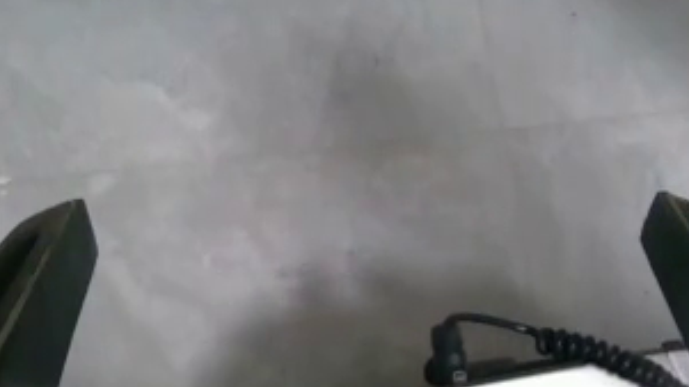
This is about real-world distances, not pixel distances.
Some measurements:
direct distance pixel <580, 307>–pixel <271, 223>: 35.2 centimeters
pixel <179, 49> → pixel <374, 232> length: 29.2 centimeters
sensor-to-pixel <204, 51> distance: 83.1 centimeters
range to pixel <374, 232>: 80.9 centimeters
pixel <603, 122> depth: 88.2 centimeters
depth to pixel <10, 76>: 79.2 centimeters
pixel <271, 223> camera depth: 79.7 centimeters
